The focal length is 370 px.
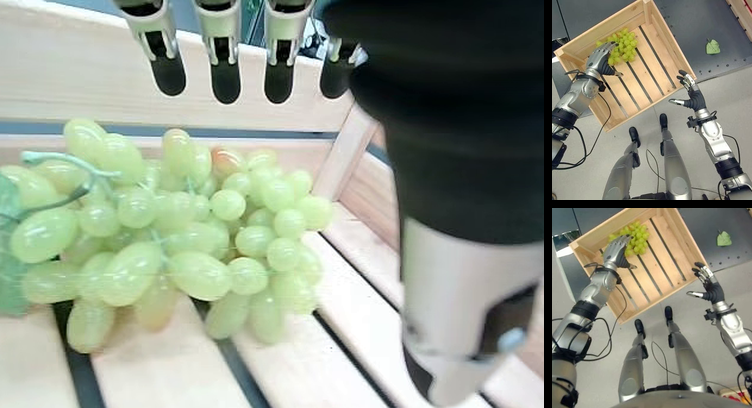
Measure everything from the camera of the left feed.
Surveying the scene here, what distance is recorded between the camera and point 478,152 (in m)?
0.05

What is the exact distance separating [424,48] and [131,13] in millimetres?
105

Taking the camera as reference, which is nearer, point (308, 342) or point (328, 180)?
point (308, 342)

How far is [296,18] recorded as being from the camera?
0.14 m

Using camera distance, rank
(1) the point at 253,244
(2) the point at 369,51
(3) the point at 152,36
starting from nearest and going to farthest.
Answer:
(2) the point at 369,51 → (3) the point at 152,36 → (1) the point at 253,244

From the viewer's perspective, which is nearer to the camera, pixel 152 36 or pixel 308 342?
pixel 152 36

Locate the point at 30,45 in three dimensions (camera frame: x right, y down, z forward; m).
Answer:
(-0.126, -0.082, 0.194)

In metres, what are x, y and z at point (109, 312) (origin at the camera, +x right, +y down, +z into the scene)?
(-0.085, 0.057, 0.193)

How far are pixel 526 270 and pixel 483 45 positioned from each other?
0.03 m

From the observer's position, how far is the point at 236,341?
22.9 cm

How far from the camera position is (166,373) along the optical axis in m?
0.20

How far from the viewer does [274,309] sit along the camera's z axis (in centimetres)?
23.4

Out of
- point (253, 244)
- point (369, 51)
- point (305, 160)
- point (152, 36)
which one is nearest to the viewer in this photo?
point (369, 51)

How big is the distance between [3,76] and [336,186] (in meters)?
0.31

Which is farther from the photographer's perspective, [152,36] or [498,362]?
[152,36]

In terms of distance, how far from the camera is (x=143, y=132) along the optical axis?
25.8 cm

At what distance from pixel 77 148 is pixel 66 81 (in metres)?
0.05

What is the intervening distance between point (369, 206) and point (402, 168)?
34.8 centimetres

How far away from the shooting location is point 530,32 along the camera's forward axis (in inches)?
1.73

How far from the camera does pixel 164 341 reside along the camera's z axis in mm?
209

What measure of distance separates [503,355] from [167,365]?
17.5 cm

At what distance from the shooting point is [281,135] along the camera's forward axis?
353 millimetres

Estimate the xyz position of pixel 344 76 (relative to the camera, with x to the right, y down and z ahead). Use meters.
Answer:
(0.031, -0.055, 0.164)
